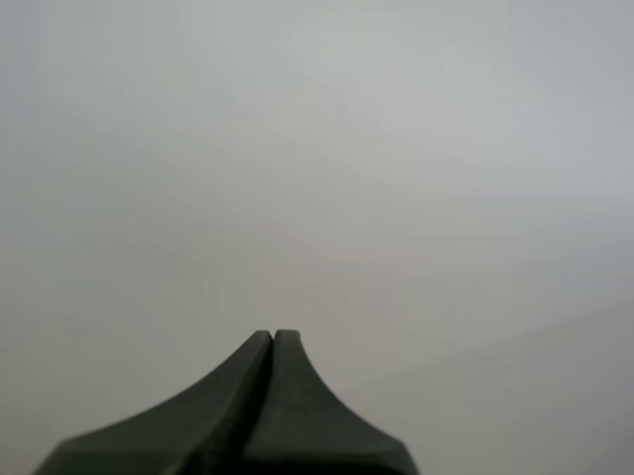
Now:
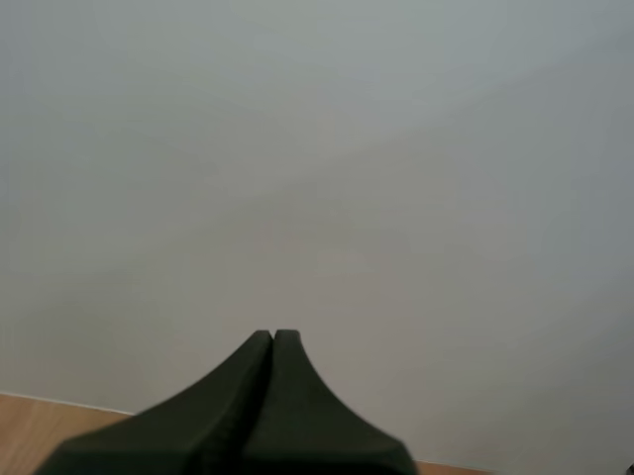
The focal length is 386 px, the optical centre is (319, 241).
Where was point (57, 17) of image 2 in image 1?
[110, 304]
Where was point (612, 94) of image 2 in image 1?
[475, 386]
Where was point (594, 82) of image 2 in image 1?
[462, 378]
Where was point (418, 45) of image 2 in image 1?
[346, 345]
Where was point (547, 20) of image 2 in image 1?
[428, 340]
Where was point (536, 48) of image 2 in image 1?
[423, 355]
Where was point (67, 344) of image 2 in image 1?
out of view
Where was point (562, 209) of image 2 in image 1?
[450, 458]
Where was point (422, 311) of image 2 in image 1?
out of view
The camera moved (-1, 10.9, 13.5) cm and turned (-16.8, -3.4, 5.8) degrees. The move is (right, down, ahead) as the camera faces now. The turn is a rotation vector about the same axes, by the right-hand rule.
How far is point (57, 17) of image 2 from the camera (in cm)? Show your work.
In image 1: (110, 304)
Lens distortion: small
With the camera's turn undone = (110, 304) rotated by (16.8, 3.4, -5.8) degrees = (142, 209)
Shift in y = 209 - 17 = 192 px
Pixels from centre = 209 - 241 = -32 px
Depth = (focal length · move down - pixels from centre · move ahead) / shift = (386 · 10.9 - (-32) · 13.5) / 192 = (4207.4 - (-432)) / 192 = 4639.4 / 192 = 24.2 cm
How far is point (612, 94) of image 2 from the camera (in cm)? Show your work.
In image 1: (475, 386)
Lens distortion: small
With the camera's turn undone = (475, 386) rotated by (16.8, 3.4, -5.8) degrees = (500, 252)
Shift in y = 252 - 94 = 158 px
Pixels from centre = 252 - 241 = 11 px
Depth = (focal length · move down - pixels from centre · move ahead) / shift = (386 · 10.9 - 11 · 13.5) / 158 = (4207.4 - 148.5) / 158 = 4058.9 / 158 = 25.7 cm
